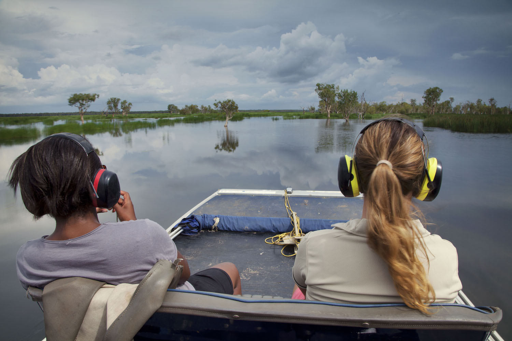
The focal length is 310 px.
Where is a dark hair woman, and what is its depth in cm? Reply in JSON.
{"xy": [80, 229], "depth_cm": 84.3}
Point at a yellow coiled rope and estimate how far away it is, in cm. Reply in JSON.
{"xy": [289, 235], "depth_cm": 193.4}
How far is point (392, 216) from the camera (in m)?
0.72
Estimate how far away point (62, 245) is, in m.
0.80
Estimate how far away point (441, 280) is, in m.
0.75
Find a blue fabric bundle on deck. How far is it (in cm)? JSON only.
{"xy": [251, 223], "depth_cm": 204.7}
